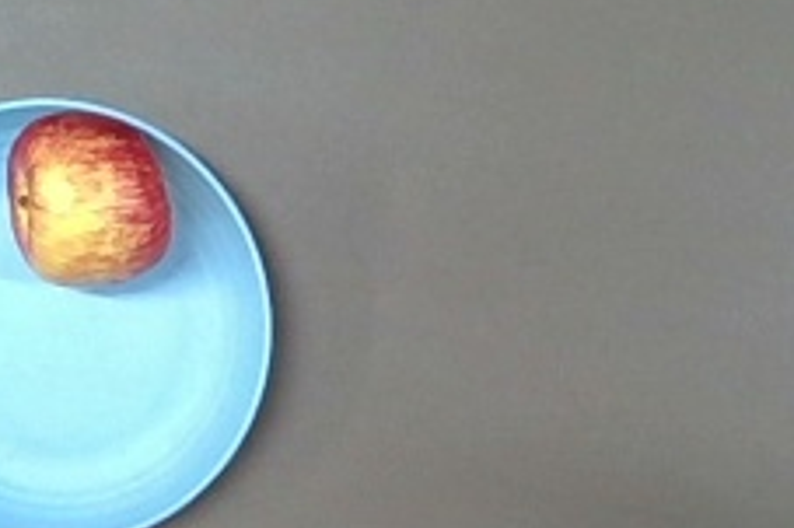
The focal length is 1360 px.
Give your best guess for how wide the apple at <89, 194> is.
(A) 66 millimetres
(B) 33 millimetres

(A)

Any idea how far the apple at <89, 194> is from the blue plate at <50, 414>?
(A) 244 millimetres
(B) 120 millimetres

(B)

